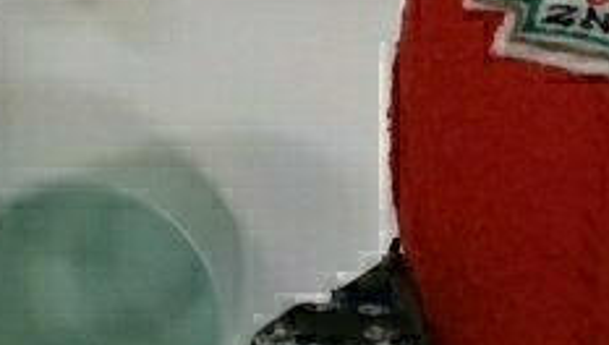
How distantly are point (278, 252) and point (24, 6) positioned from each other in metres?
0.171

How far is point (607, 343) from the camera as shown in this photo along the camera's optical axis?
0.124 meters

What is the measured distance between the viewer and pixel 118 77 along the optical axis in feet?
1.310

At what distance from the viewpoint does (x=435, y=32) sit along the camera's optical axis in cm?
14.5

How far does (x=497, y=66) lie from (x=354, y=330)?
0.051 m

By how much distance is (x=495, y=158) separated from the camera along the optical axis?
13.2 centimetres

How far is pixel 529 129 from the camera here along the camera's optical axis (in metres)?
0.131

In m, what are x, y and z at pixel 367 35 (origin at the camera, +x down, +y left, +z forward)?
(-0.067, -0.030, 0.389)

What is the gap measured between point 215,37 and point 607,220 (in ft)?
0.960

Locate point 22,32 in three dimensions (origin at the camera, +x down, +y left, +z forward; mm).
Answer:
(-68, 136, 404)

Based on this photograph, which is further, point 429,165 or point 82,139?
point 82,139

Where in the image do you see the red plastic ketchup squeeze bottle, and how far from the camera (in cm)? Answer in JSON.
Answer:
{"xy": [544, 213], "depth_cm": 12.7}

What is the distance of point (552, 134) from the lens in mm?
130

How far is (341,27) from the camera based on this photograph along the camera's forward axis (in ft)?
1.279

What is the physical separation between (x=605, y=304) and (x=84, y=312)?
0.312m

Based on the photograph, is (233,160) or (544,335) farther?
(233,160)

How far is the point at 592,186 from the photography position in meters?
0.127
